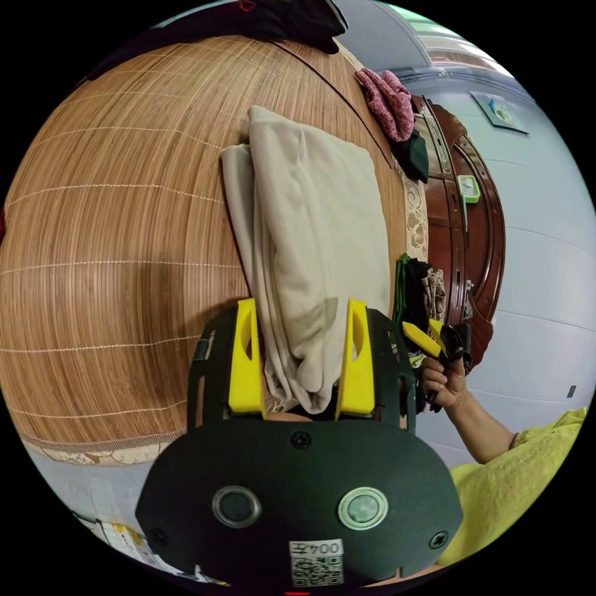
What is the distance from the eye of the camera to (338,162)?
213 mm

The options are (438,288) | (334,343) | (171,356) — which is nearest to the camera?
(171,356)

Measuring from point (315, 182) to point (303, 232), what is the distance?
9.2 centimetres

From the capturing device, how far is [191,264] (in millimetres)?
155

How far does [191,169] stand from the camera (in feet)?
0.434

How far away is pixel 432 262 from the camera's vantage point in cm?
87.5

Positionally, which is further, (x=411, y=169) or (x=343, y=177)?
(x=411, y=169)

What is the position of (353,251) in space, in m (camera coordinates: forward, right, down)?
(0.243, 0.079, -0.078)

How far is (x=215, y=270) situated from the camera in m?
0.175

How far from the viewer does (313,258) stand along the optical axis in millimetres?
170

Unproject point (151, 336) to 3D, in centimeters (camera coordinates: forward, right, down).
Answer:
(12.8, -14.0, 3.0)

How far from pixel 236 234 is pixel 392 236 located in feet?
2.192

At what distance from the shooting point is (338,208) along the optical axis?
222 mm

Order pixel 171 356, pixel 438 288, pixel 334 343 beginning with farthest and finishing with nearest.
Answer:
pixel 438 288 → pixel 334 343 → pixel 171 356

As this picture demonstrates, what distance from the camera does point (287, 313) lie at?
0.171 meters

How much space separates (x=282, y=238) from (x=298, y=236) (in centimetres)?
1.6

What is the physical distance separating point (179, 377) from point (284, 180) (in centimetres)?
22.3

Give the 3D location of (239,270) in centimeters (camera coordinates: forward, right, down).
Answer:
(19.7, -7.0, -4.0)

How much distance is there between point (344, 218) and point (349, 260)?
6.3 cm

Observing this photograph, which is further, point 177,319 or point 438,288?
point 438,288

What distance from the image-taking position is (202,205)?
153 mm

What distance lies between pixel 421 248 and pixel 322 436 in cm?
113.3
